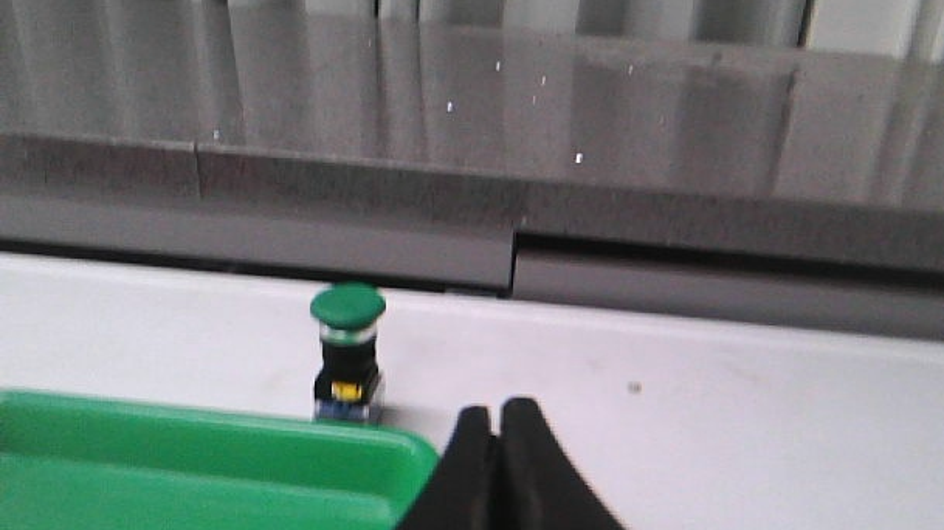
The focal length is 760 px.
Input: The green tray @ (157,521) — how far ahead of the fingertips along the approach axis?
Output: about 184 millimeters
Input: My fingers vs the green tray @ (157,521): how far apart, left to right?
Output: 155 millimeters to the left
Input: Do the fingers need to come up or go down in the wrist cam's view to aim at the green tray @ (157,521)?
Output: down
